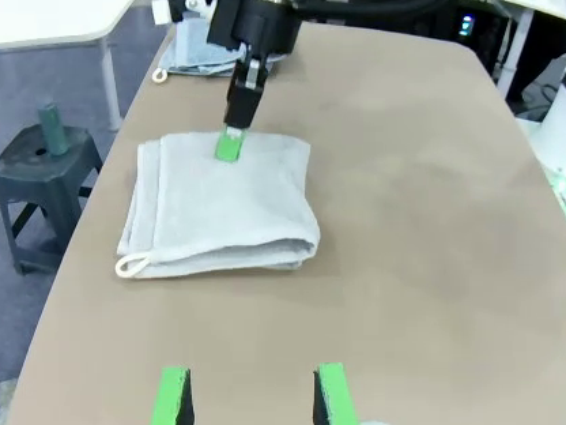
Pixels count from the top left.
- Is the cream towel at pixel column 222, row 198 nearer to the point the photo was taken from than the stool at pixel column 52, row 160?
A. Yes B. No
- A. Yes
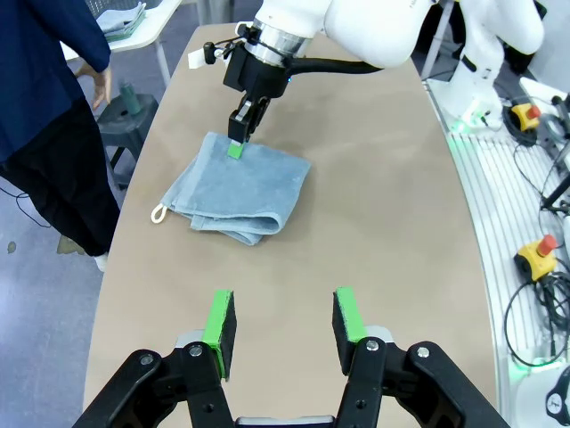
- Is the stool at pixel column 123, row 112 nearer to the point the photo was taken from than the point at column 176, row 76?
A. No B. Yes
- A. No
